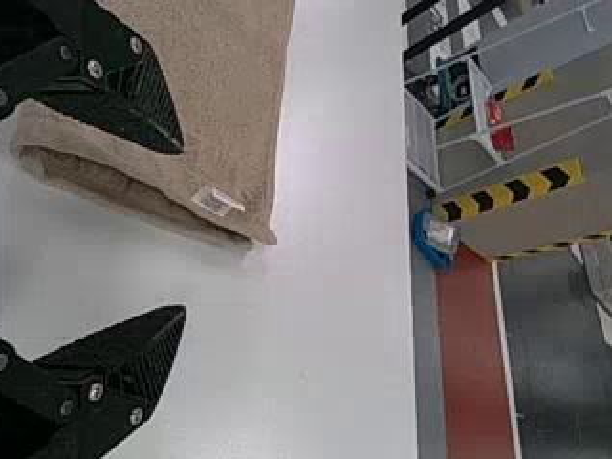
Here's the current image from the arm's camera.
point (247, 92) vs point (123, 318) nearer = point (123, 318)
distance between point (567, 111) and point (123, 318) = 2.4 meters
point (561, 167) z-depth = 1.9 meters
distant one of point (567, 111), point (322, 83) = point (567, 111)
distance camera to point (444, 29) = 2.2 meters
